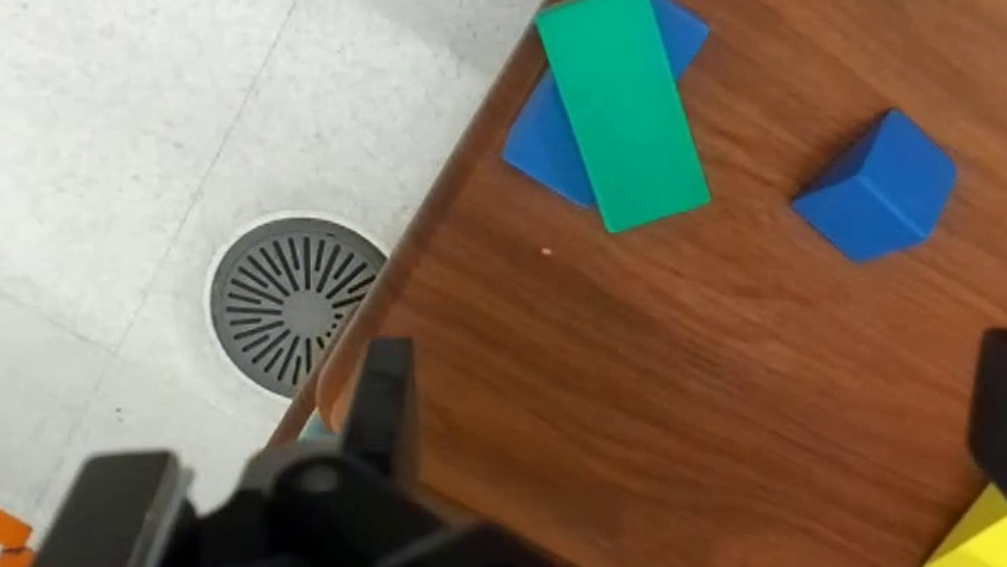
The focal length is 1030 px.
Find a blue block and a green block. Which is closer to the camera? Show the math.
Blue block: at (878, 200), depth ≈ 28.6 cm
Green block: at (602, 38), depth ≈ 25.0 cm
Compare the depths: 25.0 < 28.6
Answer: green block
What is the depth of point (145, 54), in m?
1.08
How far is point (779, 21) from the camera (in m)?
0.29
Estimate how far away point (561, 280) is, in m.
0.32
